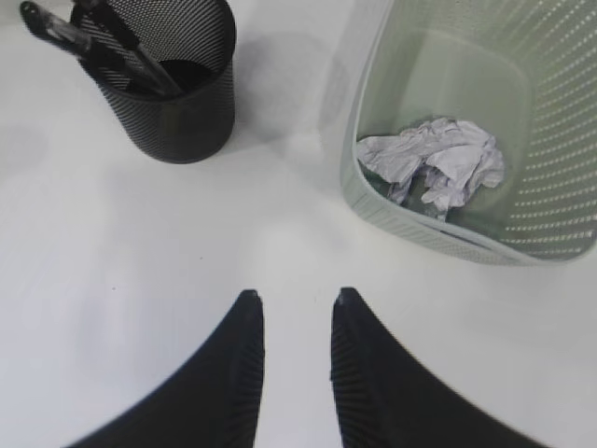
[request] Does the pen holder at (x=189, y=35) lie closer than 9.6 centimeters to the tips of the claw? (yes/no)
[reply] No
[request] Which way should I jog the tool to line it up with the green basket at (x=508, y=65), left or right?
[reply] right
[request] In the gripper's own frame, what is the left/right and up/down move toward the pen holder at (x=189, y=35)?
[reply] Left: 6.4 centimeters, up: 5.1 centimeters
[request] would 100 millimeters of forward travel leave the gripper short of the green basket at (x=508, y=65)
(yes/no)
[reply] Yes
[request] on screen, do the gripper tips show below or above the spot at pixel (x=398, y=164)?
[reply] Below
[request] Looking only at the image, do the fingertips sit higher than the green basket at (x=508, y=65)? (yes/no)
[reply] No
